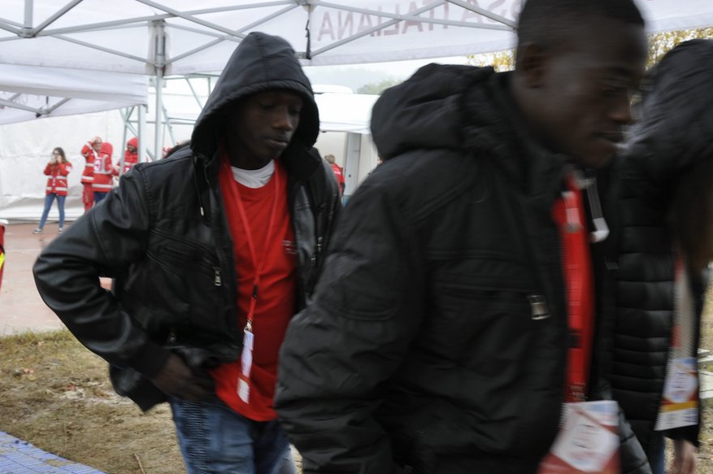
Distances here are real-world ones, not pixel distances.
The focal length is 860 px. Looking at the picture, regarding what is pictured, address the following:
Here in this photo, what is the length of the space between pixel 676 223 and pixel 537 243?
968 mm

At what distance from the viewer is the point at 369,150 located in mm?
27228

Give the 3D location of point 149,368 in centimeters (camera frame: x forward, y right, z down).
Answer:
(253, -60, 38)

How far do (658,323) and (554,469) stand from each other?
24.9 inches

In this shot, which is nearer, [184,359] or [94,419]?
[184,359]

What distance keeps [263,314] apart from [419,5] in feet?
18.0

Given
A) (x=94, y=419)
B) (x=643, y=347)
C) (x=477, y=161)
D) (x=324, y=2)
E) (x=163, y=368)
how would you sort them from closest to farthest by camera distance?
(x=477, y=161), (x=643, y=347), (x=163, y=368), (x=94, y=419), (x=324, y=2)

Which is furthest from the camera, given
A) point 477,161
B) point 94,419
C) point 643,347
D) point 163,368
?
point 94,419

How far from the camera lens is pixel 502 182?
4.98 ft

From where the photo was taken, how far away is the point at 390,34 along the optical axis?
7.93 meters

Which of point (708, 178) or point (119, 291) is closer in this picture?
point (708, 178)

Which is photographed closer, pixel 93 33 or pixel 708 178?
pixel 708 178

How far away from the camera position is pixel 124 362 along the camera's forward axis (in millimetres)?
2547

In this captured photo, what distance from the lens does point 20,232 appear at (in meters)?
20.3

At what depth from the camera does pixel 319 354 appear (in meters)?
1.46

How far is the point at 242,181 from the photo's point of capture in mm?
2780

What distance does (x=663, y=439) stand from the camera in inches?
97.7

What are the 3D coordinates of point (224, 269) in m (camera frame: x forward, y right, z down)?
(2.60, -0.40, 0.10)

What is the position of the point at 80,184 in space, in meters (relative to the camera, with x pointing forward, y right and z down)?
(24.27, -7.70, -1.47)

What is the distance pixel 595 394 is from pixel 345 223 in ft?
2.13

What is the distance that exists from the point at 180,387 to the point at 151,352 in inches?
5.2

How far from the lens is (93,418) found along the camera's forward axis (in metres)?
6.54

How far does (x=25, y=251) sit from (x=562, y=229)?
16451 millimetres
